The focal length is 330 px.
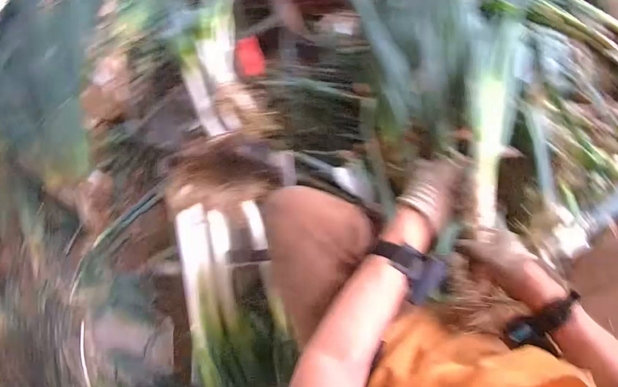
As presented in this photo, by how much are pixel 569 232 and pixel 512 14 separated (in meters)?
0.573

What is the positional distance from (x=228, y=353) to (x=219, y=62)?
722mm

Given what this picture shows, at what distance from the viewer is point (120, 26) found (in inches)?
48.92

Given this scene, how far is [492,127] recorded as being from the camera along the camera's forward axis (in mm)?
479

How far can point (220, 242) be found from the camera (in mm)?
811

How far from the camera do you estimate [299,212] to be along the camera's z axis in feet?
1.635

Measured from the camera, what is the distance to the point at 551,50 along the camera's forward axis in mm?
620

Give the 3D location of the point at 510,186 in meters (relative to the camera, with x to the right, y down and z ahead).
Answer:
(0.407, -0.008, 0.580)

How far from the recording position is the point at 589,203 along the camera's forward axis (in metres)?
0.523

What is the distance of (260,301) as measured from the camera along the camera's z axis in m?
0.782

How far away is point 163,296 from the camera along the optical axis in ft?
3.976

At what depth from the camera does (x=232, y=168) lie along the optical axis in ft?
2.605

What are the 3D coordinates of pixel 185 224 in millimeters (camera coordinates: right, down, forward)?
(-304, 76, 761)

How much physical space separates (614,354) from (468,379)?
0.211 metres

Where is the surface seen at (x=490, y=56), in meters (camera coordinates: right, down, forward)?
(0.368, -0.288, 0.568)

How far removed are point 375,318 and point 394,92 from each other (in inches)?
19.21
